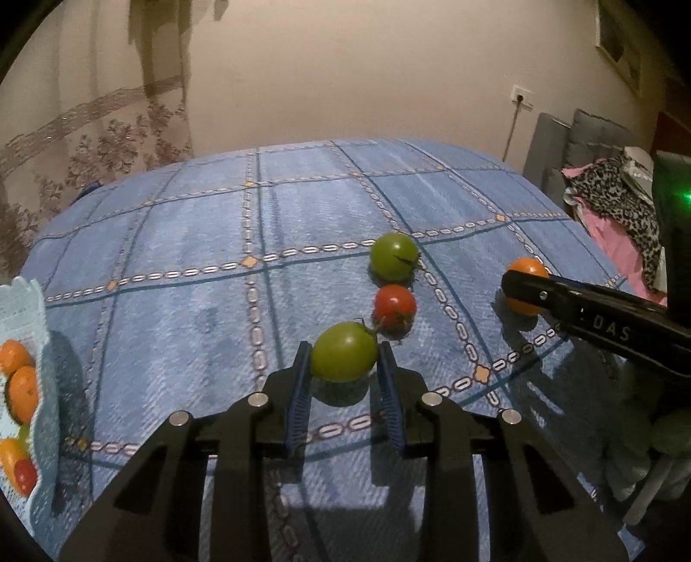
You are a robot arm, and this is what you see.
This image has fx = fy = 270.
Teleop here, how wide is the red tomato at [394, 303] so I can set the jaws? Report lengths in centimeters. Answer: 2.4 centimeters
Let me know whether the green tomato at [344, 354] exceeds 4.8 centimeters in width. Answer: Nope
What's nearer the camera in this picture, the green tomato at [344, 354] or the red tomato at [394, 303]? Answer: The green tomato
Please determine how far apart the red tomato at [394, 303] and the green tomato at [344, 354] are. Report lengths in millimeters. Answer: 53 millimeters
